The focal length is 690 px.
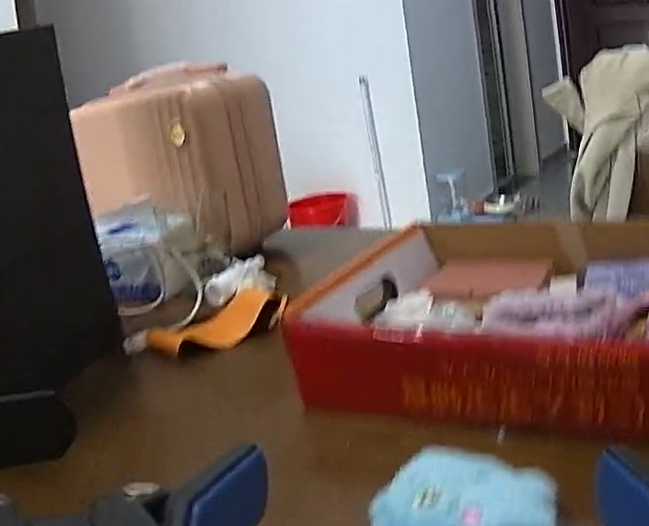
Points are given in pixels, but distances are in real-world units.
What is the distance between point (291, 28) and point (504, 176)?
1564mm

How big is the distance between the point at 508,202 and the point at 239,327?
287.2cm

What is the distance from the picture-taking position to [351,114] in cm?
311.8

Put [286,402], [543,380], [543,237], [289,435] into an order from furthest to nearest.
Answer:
[543,237] → [286,402] → [289,435] → [543,380]

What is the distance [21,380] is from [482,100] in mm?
3359

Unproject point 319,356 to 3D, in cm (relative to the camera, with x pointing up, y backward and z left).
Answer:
(-6.1, -44.6, 0.3)

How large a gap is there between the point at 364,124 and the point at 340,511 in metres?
2.86

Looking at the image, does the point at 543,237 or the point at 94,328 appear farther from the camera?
the point at 94,328

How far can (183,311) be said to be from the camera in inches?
28.51

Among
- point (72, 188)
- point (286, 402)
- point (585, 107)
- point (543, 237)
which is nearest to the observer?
point (286, 402)

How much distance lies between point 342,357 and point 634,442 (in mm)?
189

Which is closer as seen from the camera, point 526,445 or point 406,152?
point 526,445

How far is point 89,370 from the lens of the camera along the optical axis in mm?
622

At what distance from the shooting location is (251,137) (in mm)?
838

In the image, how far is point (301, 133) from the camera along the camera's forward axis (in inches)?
130.16

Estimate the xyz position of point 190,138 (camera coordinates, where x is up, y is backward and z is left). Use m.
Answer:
(0.144, -0.777, 0.158)

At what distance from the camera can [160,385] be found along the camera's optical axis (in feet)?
1.83

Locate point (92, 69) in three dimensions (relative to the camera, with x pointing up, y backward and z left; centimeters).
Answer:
(120.6, -401.7, 148.2)

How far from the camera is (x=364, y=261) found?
21.53 inches

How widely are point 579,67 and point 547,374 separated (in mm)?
4646

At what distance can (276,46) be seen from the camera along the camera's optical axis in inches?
126.54

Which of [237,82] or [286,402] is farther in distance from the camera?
[237,82]

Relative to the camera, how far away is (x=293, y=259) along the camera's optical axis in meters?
0.83
